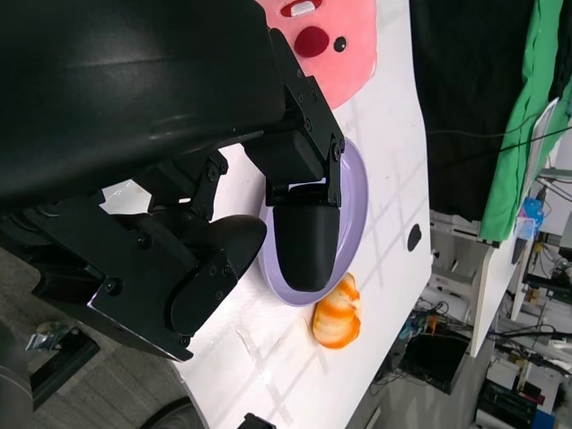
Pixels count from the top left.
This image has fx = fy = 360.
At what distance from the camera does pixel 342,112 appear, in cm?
43.6 cm

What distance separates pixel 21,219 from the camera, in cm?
6.7 cm

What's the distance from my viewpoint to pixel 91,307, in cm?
7.3 cm

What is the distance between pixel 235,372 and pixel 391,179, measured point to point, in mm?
382 mm

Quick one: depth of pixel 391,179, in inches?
23.1 in

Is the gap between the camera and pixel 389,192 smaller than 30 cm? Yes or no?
no

